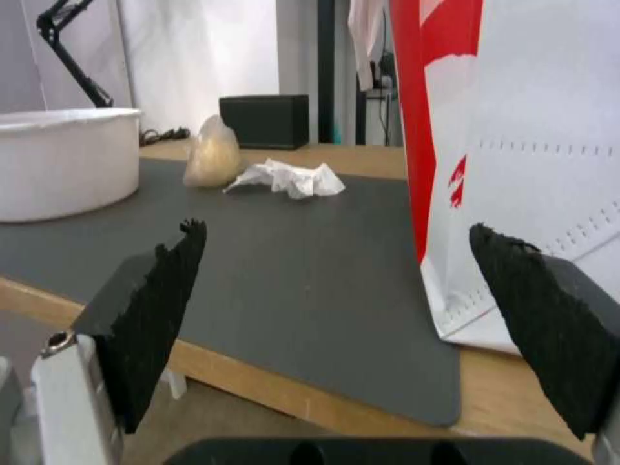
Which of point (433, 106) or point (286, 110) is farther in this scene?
point (286, 110)

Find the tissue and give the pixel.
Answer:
(290, 179)

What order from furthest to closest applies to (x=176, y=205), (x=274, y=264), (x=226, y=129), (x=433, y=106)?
(x=226, y=129), (x=176, y=205), (x=274, y=264), (x=433, y=106)

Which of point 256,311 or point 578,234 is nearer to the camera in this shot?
point 578,234

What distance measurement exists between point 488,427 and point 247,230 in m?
0.266

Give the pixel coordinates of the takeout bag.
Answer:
(530, 161)

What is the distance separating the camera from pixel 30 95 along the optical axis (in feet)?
3.738

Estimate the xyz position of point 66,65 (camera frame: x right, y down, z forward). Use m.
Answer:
(-0.671, -0.350, 0.862)

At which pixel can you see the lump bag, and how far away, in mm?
(212, 154), 484 mm

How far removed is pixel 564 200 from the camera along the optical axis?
159 mm

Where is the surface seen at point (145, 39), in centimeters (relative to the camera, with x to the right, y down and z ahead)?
(-52.9, -46.9, 100.3)

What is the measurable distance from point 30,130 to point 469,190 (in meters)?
0.436

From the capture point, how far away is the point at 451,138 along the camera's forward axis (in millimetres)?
185

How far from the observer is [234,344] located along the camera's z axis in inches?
8.38

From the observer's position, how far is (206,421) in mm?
1180

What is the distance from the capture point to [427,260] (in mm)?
220

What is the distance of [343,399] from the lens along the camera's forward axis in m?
0.180

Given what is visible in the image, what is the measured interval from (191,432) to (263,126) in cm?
88.8

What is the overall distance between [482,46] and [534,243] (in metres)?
0.084

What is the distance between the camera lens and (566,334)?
78mm
